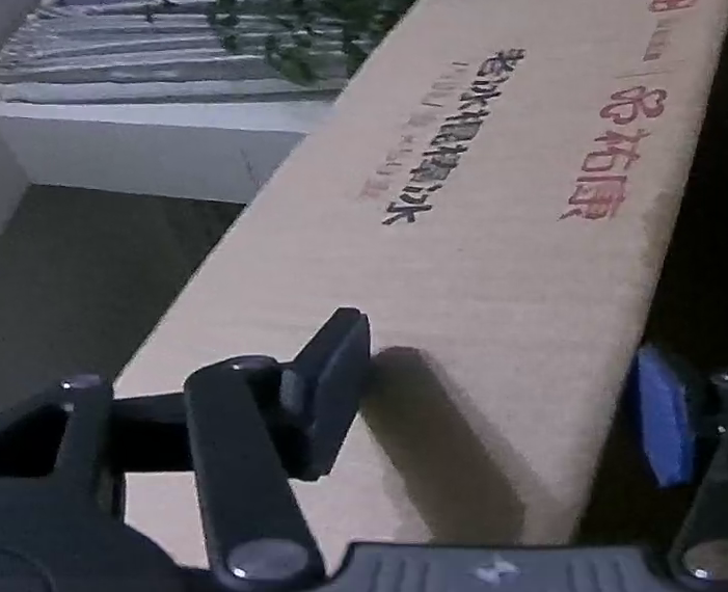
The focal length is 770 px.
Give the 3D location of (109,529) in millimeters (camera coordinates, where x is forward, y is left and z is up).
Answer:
(65, 23, -21)

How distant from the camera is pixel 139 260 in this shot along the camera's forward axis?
3.490 m

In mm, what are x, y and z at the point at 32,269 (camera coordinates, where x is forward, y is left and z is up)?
(2897, 1322, 58)

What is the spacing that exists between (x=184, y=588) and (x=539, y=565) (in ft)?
0.094

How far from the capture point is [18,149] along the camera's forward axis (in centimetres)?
227.9

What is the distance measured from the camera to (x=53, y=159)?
7.426 feet

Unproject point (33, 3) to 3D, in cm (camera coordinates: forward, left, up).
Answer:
(237.2, 117.6, 93.6)

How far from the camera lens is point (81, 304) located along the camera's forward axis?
319.6cm

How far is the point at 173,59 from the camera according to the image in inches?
82.03

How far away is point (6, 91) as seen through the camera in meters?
2.227

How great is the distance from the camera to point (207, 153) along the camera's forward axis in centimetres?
206.8

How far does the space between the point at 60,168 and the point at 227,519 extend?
2443 mm

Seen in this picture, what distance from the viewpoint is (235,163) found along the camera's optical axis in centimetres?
207.0

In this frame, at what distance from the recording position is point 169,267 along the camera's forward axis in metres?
3.684
